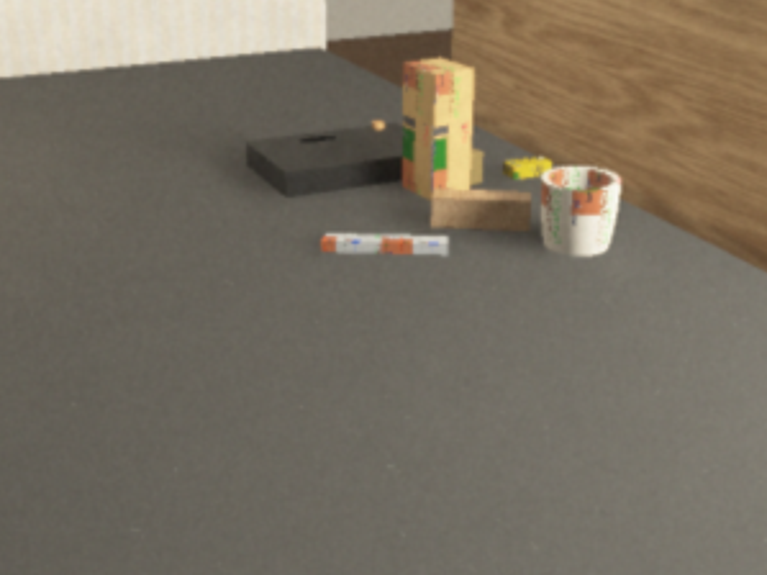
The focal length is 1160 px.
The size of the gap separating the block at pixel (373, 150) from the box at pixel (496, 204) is 127 mm.
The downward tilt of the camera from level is 24 degrees.
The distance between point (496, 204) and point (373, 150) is 223 mm.
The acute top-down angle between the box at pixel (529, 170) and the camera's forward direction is 64 degrees.
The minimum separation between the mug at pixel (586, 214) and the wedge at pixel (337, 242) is 95 mm.
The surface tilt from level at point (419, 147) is 90 degrees.
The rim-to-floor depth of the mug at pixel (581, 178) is 65 mm.
